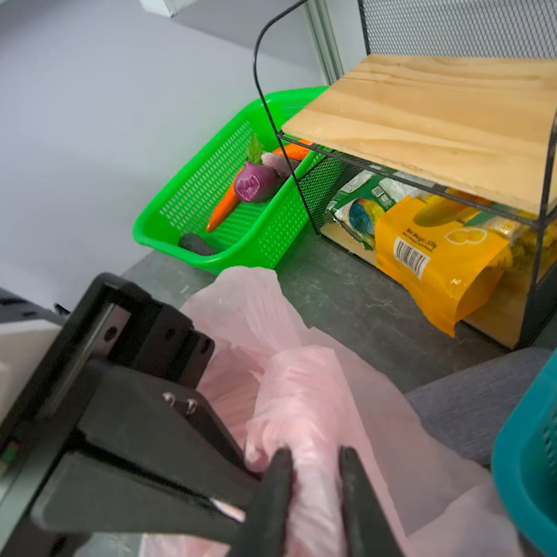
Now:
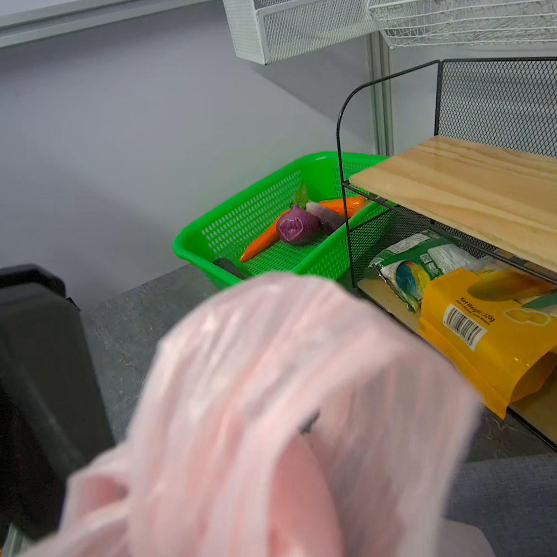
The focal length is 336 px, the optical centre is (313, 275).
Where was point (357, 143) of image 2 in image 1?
[304, 74]
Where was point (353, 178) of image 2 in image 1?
[286, 126]
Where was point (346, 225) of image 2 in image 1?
[293, 177]
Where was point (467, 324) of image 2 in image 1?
[413, 254]
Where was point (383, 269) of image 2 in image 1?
[337, 212]
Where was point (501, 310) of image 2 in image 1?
[443, 234]
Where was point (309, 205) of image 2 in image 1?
[263, 156]
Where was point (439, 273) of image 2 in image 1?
[392, 204]
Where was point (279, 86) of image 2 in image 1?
[202, 32]
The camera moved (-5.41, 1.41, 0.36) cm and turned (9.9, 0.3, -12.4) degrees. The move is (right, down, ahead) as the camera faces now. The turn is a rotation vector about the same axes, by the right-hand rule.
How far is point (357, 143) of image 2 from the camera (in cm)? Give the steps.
Match in image 1: (304, 74)
Lens distortion: small, but non-square pixels can throw off triangulation
Depth by eye ~ 77.3 cm
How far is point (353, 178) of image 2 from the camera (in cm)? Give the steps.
Match in image 1: (286, 126)
Lens distortion: small, but non-square pixels can throw off triangulation
Depth by eye ~ 39.9 cm
